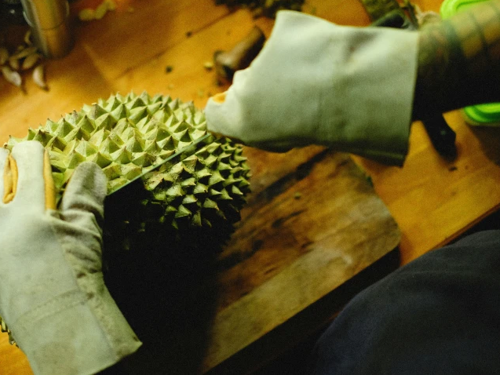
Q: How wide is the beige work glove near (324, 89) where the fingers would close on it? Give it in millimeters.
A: 110 mm
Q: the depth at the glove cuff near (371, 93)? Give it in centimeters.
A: 55.8 cm
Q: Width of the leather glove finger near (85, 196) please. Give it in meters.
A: 0.036 m
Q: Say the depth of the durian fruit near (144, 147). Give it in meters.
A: 0.661 m
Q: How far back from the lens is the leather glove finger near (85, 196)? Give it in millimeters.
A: 599 mm
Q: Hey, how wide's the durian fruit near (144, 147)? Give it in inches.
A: 6.2 in
